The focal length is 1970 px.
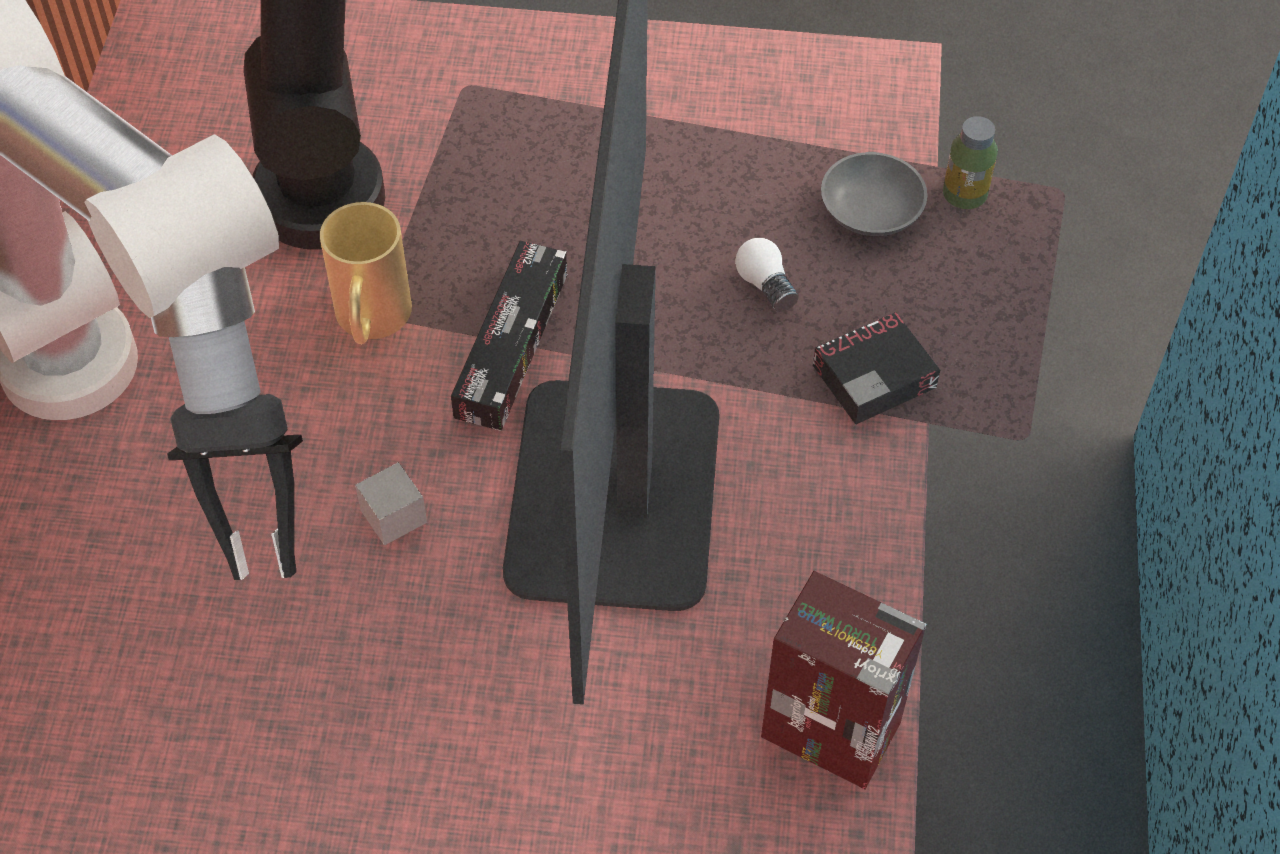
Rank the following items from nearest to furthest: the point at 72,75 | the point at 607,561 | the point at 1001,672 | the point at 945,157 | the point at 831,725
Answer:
1. the point at 831,725
2. the point at 607,561
3. the point at 72,75
4. the point at 1001,672
5. the point at 945,157

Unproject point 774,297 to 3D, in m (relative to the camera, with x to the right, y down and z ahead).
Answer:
(0.121, -0.117, 1.776)

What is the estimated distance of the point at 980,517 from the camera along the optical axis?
8.092 ft

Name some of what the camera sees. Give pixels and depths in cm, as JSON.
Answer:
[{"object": "bowl", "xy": [874, 193], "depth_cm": 187.5}, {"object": "bulb", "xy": [766, 272], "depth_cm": 178.2}]

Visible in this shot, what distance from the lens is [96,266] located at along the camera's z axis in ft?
5.385

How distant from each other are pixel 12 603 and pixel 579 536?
0.612 m

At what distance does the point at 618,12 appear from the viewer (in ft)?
4.424

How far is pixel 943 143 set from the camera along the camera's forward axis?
9.250ft

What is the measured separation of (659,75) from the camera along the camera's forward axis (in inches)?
77.41

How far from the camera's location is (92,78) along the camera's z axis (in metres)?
1.960

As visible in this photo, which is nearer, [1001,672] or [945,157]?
[1001,672]

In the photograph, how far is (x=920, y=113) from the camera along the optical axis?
1939 millimetres

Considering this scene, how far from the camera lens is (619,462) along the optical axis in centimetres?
159.5

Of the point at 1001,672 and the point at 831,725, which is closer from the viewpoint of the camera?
the point at 831,725

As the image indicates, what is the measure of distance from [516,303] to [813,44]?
1.513 feet

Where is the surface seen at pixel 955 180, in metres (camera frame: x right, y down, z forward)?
(0.296, -0.231, 1.845)

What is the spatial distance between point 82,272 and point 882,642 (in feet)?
2.399

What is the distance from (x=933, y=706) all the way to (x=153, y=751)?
3.482 feet
